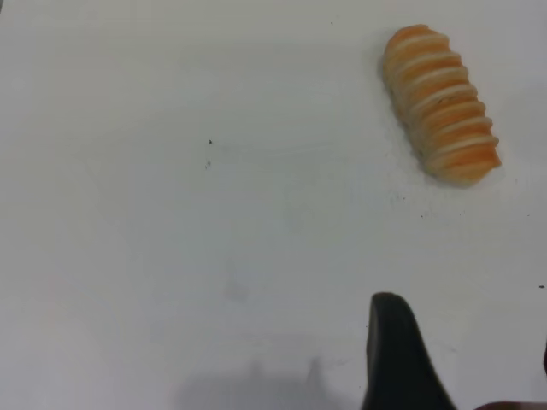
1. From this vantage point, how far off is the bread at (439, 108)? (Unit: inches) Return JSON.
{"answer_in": 16.6}
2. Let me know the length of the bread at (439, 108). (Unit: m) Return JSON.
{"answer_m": 0.146}
